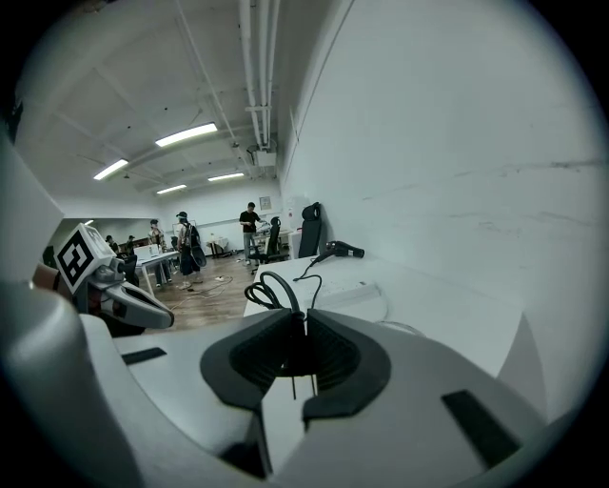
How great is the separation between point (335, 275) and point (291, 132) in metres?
2.520

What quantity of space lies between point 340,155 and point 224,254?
17.935ft

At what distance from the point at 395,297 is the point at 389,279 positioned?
11.7 centimetres

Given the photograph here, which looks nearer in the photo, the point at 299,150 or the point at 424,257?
the point at 424,257

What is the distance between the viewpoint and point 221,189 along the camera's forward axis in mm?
4770

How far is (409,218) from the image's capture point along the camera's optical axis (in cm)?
46.3

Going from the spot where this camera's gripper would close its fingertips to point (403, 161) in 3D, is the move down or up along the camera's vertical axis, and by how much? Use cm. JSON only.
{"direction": "up", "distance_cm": 34.4}

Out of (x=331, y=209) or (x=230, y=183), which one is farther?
(x=230, y=183)

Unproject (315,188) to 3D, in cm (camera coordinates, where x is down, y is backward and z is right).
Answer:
(-57.0, -149.9, 13.1)

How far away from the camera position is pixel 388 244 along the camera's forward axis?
1.957ft

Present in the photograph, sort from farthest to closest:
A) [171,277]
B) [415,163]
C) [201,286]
[171,277] > [201,286] > [415,163]

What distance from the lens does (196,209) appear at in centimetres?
466.9

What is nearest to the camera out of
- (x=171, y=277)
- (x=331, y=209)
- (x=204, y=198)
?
(x=331, y=209)

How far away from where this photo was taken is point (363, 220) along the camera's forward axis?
76.9 centimetres

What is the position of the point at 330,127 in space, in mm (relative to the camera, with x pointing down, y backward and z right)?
(-826, -879, 199)

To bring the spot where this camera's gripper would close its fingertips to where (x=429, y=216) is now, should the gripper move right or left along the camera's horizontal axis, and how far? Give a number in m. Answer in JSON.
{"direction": "right", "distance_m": 0.418}

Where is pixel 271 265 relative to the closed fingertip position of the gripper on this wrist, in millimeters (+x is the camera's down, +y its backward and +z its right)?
(95, -750, -185)

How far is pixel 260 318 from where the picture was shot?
0.087 meters

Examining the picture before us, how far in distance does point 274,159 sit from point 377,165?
4.037m

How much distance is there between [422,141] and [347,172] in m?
0.518

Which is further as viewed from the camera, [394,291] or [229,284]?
[229,284]

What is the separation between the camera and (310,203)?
1.789m

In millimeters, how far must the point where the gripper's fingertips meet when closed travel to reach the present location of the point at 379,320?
277

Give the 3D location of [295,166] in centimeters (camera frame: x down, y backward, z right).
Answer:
(-128.2, -230.8, -13.5)

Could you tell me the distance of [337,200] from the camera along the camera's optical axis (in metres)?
1.045

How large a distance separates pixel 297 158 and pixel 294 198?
0.765 metres

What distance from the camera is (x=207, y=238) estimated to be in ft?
16.039
